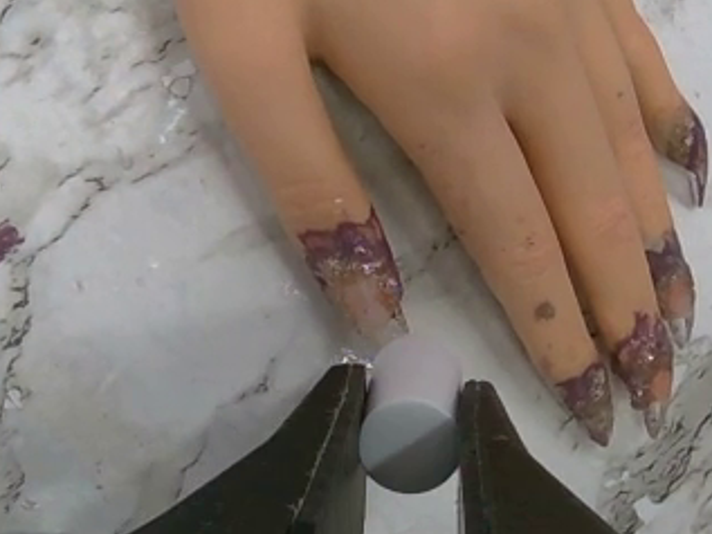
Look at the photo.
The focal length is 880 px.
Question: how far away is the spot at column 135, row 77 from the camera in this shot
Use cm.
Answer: It's about 17.2 cm away.

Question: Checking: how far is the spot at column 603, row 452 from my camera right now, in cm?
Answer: 20.7 cm or so.

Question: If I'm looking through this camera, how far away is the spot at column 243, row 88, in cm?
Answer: I'd estimate 15.8 cm.

